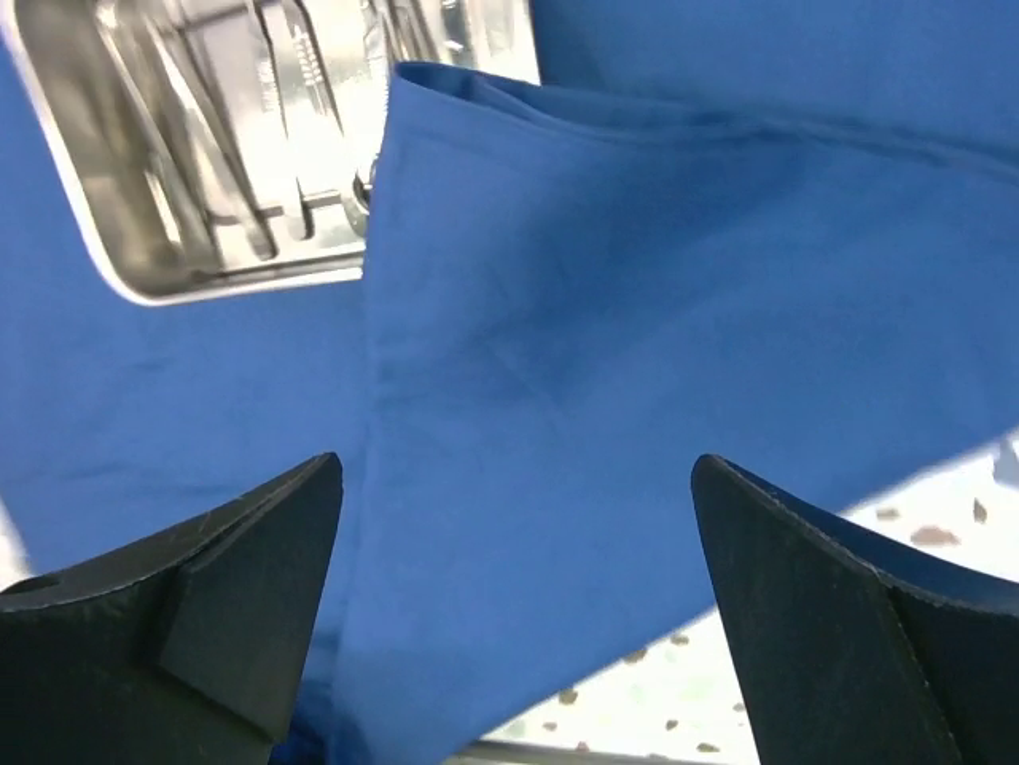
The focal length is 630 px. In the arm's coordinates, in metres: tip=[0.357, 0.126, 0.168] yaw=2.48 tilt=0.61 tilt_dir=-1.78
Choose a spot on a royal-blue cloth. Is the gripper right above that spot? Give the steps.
Royal-blue cloth: at (744, 255)
Going straight down, the gripper lands at: (616, 326)
Gap right in the picture ≈ 0.052 m
Gap up in the picture ≈ 0.034 m
Picture right, in the arm's axes = (cos(yaw), sin(yaw)) = (cos(2.48), sin(2.48)) = (-0.789, 0.614)
Picture up, in the arm's axes = (-sin(yaw), cos(yaw)) = (-0.614, -0.789)
Move = gap right × picture right + gap up × picture up = 0.052 × (-0.789, 0.614) + 0.034 × (-0.614, -0.789) = (-0.062, 0.005) m
Goal = tip + move = (0.357, 0.126) + (-0.062, 0.005) = (0.295, 0.131) m
Length of the move = √((-0.062)² + 0.005²) = 0.062 m
Lined up (within 0.02 m)? 0.062 ≥ 0.02, so no
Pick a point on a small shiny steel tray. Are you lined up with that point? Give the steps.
Small shiny steel tray: at (214, 126)
Going straight down, the gripper lands at: (616, 326)
Gap right in the picture ≈ -0.210 m
Gap up in the picture ≈ 0.089 m
Picture right, in the arm's axes = (cos(yaw), sin(yaw)) = (cos(2.48), sin(2.48)) = (-0.789, 0.614)
Picture up, in the arm's axes = (-sin(yaw), cos(yaw)) = (-0.614, -0.789)
Move = gap right × picture right + gap up × picture up = -0.210 × (-0.789, 0.614) + 0.089 × (-0.614, -0.789) = (0.111, -0.199) m
Goal = tip + move = (0.357, 0.126) + (0.111, -0.199) = (0.468, -0.073) m
Length of the move = √(0.111² + (-0.199)²) = 0.228 m
Lined up (within 0.02 m)? 0.228 ≥ 0.02, so no
